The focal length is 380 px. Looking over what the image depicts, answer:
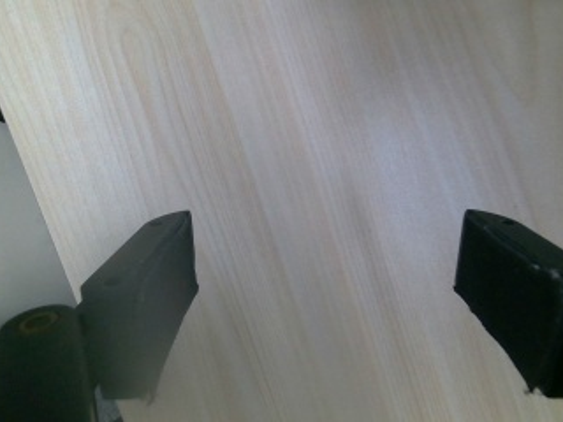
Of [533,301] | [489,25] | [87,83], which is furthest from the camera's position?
[87,83]

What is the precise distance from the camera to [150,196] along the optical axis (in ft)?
0.627

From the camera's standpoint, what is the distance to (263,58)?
178 millimetres

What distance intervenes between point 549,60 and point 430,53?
0.053 meters

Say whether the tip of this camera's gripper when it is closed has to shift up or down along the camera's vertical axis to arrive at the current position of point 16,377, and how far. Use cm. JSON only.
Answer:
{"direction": "down", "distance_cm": 1.7}

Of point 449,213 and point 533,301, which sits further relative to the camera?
point 449,213

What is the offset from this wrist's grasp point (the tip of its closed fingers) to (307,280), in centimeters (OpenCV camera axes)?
(0.0, 2.8, 7.8)

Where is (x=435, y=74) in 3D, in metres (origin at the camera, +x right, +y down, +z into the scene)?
(0.070, -0.062, 0.172)

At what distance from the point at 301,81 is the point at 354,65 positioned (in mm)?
25

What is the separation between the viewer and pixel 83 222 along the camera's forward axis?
19.6 centimetres

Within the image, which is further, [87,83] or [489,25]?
[87,83]

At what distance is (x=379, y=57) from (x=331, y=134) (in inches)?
1.61

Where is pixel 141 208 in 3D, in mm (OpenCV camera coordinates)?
(-69, -1, 192)

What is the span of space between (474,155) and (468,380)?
11.2cm

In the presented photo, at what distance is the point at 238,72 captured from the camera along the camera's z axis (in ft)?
0.590

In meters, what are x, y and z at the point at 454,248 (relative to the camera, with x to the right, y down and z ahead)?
(0.084, 0.018, 0.182)

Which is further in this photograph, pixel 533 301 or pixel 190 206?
pixel 190 206

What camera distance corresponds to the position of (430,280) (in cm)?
18.4

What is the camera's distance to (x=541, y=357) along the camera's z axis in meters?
0.069

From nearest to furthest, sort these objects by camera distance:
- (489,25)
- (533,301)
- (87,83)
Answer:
(533,301)
(489,25)
(87,83)

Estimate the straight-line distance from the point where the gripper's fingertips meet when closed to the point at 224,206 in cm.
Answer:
8.7

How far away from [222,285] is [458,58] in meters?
0.155

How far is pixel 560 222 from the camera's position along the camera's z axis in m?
0.175

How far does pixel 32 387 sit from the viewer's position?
5.2 cm

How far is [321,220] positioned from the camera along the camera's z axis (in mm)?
185

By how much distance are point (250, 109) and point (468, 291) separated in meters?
0.127

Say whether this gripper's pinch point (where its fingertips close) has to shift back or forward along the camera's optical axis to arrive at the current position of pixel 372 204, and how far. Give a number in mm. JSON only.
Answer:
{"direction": "forward", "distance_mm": 70}
